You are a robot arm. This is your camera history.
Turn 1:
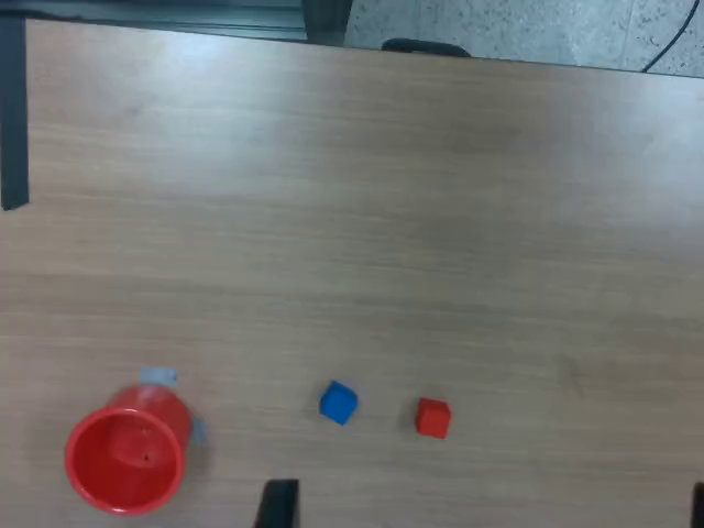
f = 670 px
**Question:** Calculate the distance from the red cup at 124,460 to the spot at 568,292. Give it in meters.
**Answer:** Approximately 0.432 metres.

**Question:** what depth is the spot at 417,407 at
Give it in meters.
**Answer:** Approximately 0.629 metres.

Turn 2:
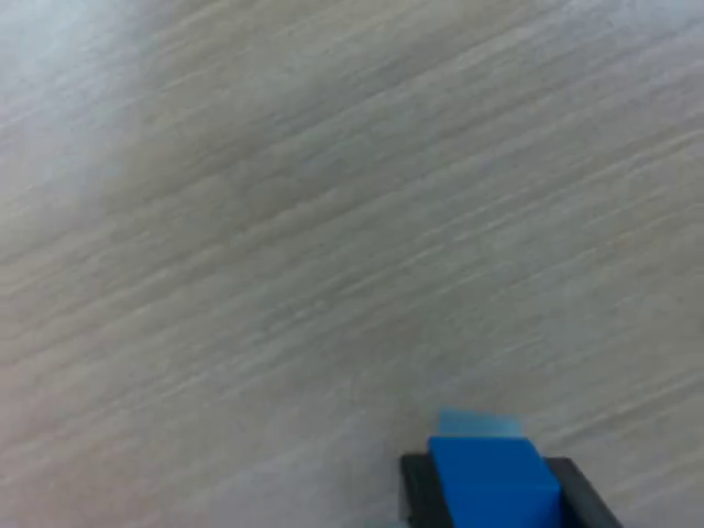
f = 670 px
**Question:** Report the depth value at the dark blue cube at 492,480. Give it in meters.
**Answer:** Approximately 0.153 metres.

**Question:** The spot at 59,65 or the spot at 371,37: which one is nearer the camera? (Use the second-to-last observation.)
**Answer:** The spot at 59,65.

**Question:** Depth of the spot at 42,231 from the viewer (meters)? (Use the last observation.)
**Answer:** Approximately 0.177 metres.

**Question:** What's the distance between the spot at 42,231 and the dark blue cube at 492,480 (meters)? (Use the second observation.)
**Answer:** Approximately 0.128 metres.

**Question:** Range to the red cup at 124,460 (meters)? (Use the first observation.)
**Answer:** Approximately 0.619 metres.

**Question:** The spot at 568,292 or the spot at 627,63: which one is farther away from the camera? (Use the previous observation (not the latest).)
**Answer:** The spot at 627,63.

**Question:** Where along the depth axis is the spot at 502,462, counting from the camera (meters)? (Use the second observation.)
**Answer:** Approximately 0.161 metres.

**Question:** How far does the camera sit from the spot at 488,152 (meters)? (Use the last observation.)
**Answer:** Approximately 0.174 metres.

